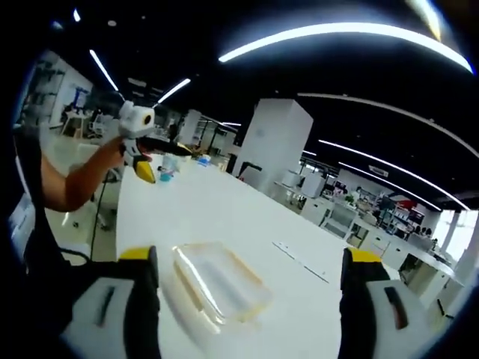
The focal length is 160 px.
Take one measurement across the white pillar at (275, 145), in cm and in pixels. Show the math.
True size ≈ 145.1 cm
Edge pixels: (246, 134), (301, 155)
Size in pixels = √((301 - 246)² + (155 - 134)²) = 59 px
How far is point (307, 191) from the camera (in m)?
2.64
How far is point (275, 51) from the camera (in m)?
1.91
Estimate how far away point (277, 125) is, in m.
3.27
